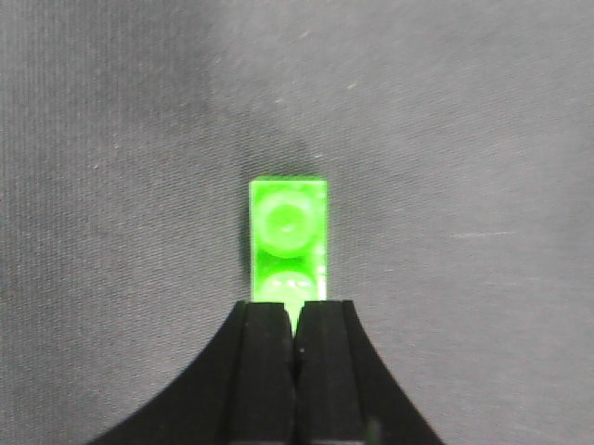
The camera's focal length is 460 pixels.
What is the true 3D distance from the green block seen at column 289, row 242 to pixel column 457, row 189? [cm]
8.2 cm
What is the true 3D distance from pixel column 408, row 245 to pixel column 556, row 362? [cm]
8.6 cm
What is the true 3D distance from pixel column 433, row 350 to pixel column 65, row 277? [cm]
17.4 cm
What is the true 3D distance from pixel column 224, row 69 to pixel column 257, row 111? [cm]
2.4 cm
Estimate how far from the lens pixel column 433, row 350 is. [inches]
8.4 in
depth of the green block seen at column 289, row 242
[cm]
17.9 cm
